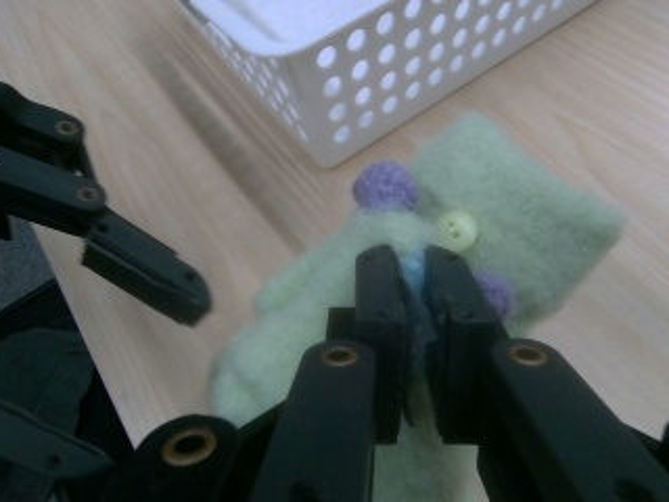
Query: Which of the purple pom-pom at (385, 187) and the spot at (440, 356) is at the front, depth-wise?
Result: The spot at (440, 356).
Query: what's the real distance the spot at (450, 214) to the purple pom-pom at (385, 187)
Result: 1.7 centimetres.
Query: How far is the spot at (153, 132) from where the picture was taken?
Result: 28.3 centimetres.
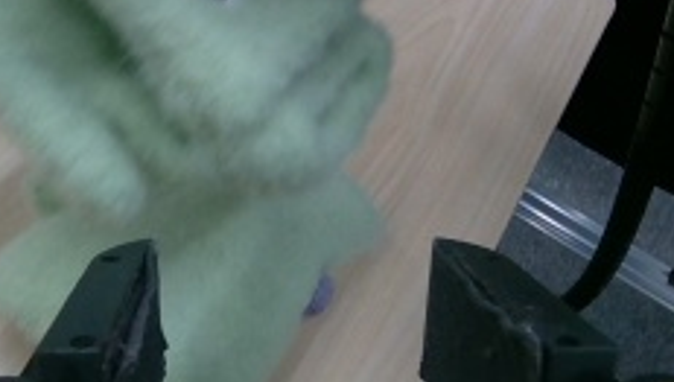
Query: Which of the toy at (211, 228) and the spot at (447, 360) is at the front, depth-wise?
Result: The spot at (447, 360).
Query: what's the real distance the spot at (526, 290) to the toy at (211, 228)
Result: 9.2 centimetres.
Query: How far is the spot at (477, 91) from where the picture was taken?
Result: 27.8 centimetres.
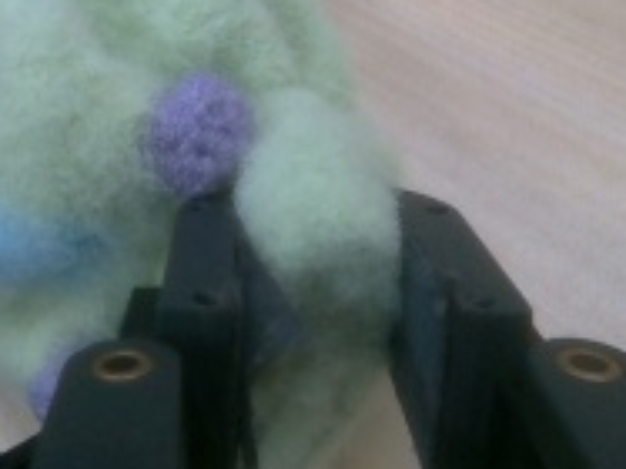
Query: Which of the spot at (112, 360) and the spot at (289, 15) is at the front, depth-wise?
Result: The spot at (112, 360).
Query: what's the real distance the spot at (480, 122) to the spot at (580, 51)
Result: 2.7 centimetres.
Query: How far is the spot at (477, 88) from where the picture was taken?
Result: 16.9 centimetres.
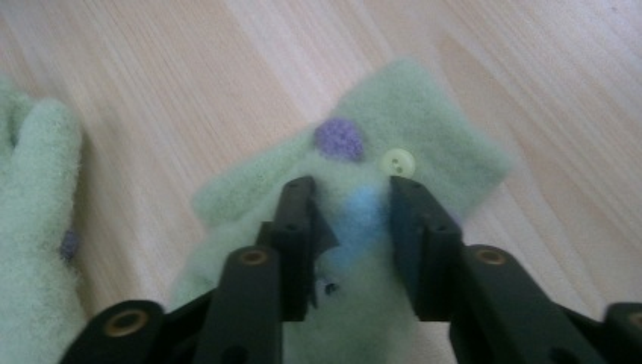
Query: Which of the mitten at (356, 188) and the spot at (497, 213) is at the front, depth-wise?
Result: The mitten at (356, 188).
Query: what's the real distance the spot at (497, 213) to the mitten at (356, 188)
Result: 6.2 centimetres.
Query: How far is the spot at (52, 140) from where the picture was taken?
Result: 11.2 centimetres.
